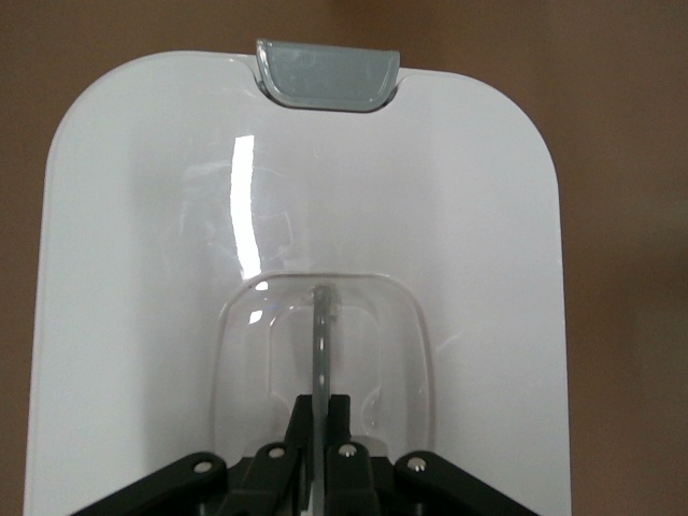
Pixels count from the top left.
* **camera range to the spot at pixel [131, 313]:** 17.0 centimeters
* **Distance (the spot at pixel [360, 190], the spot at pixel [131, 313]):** 11.2 centimeters
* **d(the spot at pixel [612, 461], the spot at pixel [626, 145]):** 32.3 centimeters
